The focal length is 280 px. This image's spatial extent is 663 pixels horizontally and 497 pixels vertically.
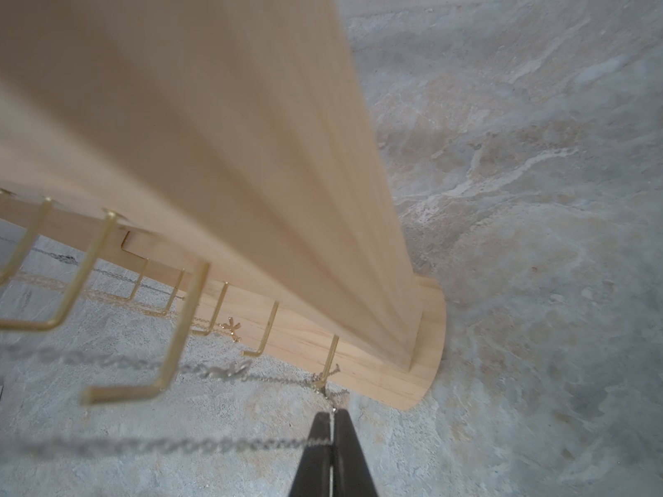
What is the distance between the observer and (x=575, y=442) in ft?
0.50

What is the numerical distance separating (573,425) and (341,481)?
6.72 inches

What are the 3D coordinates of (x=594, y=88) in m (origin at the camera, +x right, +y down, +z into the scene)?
(0.205, -0.116, 0.225)

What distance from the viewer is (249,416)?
22.5cm

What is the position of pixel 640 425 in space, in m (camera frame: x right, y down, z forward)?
(0.167, 0.089, 0.146)

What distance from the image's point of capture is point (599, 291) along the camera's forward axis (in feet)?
0.57

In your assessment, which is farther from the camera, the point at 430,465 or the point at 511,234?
the point at 511,234

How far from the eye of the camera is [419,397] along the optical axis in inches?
7.30

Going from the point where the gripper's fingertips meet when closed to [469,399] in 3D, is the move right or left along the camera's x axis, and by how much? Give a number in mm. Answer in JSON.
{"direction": "right", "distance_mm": 90}

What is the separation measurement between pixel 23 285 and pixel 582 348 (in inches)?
26.90

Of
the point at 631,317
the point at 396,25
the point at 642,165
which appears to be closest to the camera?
the point at 631,317

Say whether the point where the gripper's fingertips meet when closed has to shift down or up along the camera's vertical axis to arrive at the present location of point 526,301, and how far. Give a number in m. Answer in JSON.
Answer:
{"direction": "up", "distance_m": 0.022}

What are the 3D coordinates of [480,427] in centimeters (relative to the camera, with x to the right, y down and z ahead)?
(9.3, 10.5, 16.9)

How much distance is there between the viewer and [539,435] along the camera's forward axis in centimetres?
15.8

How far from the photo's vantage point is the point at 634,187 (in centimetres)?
18.9

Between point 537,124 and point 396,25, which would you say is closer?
point 537,124

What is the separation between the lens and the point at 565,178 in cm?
20.6

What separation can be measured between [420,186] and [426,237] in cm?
4.6

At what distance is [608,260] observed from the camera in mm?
179

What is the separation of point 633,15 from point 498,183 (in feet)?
0.56

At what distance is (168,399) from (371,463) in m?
0.20

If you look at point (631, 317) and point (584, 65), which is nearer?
point (631, 317)

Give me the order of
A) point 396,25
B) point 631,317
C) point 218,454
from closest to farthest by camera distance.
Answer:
point 631,317 → point 218,454 → point 396,25

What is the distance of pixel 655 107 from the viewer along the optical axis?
20.4 centimetres

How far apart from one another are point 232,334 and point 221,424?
0.07 meters

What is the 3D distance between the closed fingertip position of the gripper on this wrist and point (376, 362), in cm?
11.3

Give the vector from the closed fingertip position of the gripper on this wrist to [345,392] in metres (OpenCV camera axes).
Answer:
(0.010, 0.046, 0.113)
